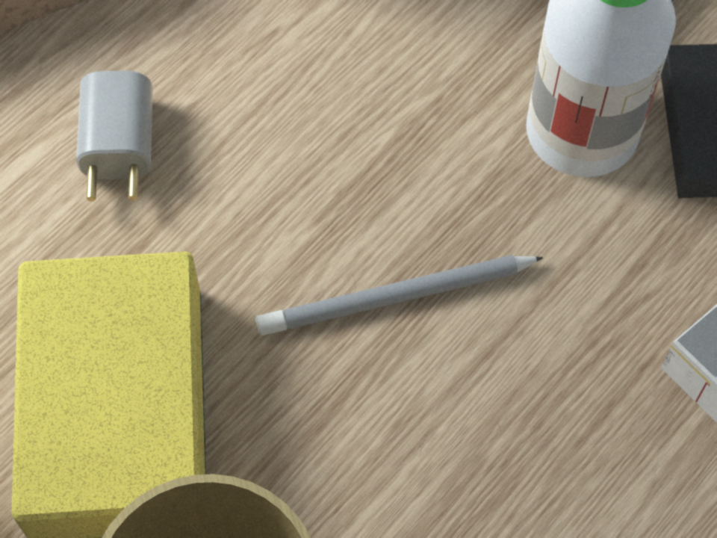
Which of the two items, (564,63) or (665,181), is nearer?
(564,63)

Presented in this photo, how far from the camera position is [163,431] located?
24.69 inches

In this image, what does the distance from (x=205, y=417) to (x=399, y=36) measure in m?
0.21

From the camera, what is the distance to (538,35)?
0.76 meters

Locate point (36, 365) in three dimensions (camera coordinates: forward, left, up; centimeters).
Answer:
(63.9, 13.2, -4.0)

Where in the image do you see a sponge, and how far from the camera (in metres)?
(104, 388), 0.635 metres

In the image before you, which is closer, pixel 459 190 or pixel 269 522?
pixel 269 522

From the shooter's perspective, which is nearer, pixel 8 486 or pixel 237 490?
pixel 237 490

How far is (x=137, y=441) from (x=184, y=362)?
0.04 m

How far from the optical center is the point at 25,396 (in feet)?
2.08

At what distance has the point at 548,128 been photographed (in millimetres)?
703

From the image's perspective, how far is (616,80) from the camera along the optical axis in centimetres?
65.0

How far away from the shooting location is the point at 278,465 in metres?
0.66

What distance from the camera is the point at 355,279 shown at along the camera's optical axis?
70.1cm

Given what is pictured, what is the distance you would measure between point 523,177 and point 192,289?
6.70 inches

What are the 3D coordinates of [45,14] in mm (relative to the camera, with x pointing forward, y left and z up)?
(761, 153, 125)

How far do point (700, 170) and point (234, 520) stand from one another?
273mm

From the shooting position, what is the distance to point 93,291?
65.4 centimetres
